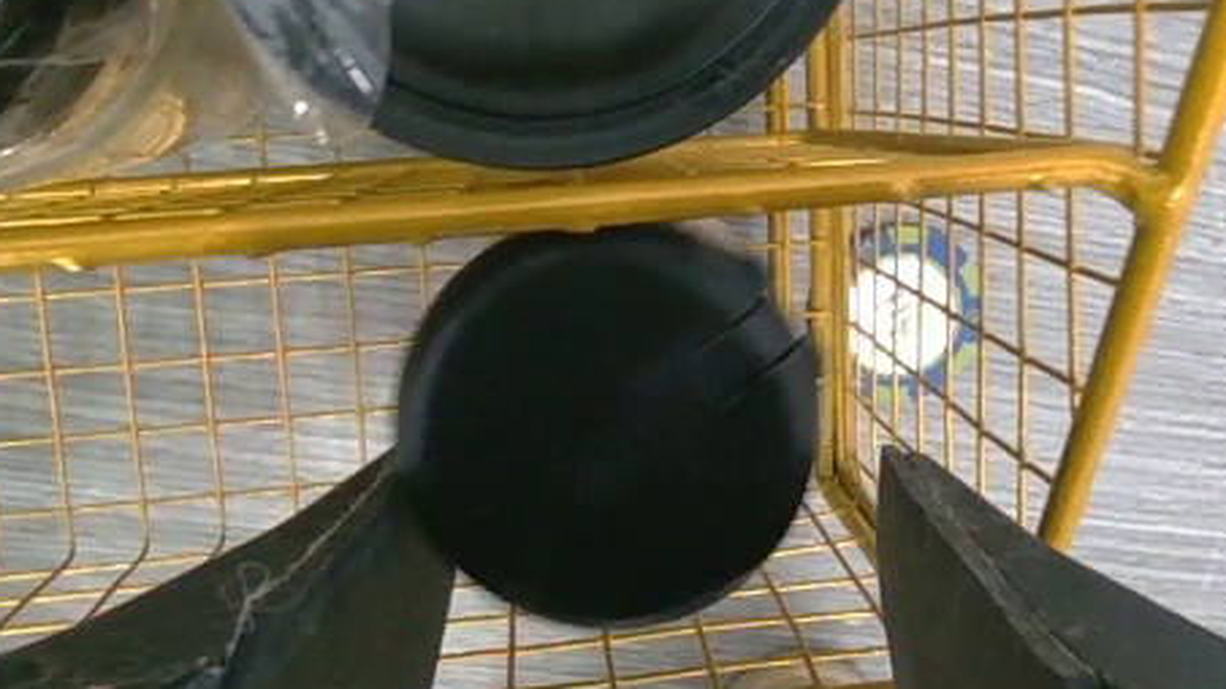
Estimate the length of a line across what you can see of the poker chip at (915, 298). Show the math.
Actual size ≈ 3.8 cm
Opposite edges: (915, 223), (915, 394)
Apparent size = 394 − 223 = 171 px
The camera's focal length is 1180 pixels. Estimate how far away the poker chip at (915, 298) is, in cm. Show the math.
Depth = focal length × actual size ÷ apparent size = 1180 × 3.8 ÷ 171 = 26.2 cm
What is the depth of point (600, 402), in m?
0.11
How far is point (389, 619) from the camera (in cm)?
11.4
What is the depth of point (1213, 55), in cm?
8.9
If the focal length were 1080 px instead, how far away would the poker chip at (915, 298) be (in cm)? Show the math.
Depth = focal length × actual size ÷ apparent size = 1080 × 3.8 ÷ 171 = 24.0 cm
